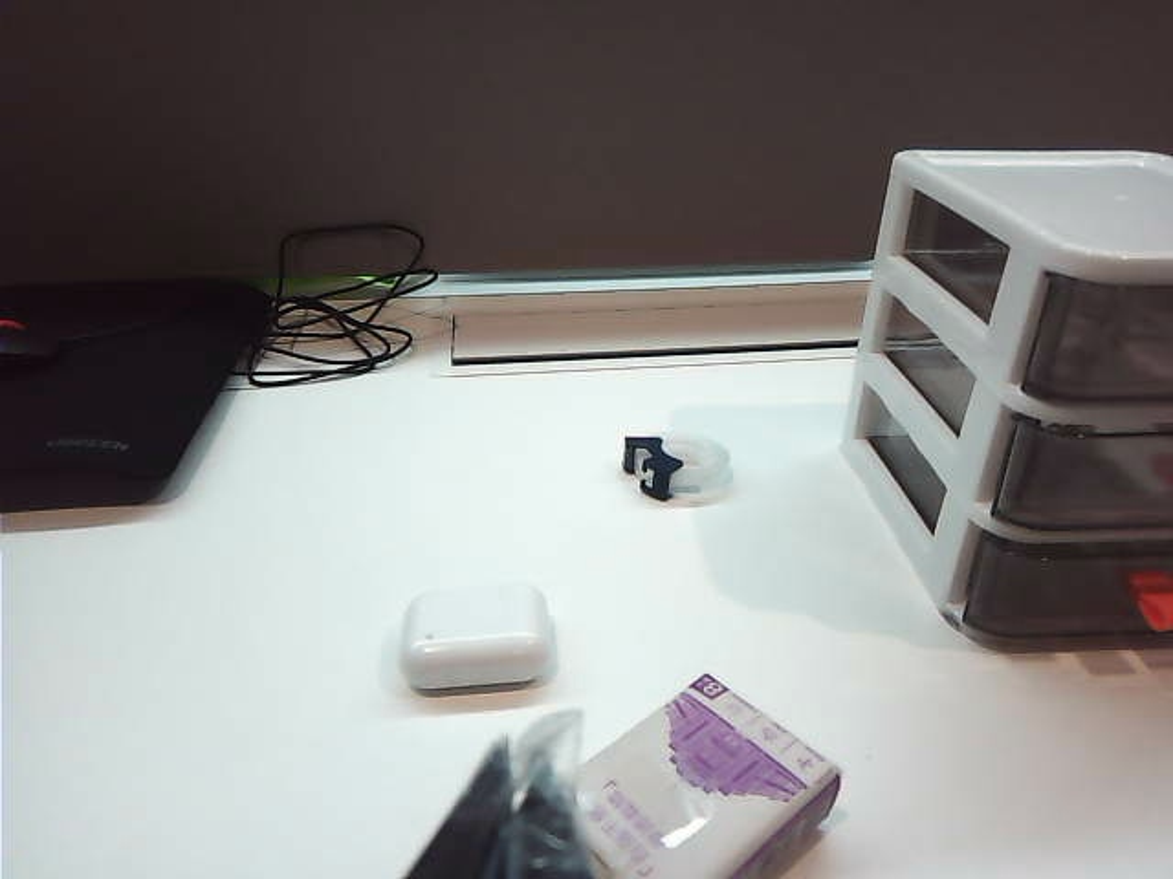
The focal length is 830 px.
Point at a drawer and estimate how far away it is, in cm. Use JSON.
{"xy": [1027, 385], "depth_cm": 28.2}
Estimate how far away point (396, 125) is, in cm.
57.6
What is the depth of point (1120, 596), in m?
0.314
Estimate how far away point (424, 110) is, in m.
0.573
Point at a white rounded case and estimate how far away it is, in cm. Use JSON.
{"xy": [477, 638], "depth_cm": 30.0}
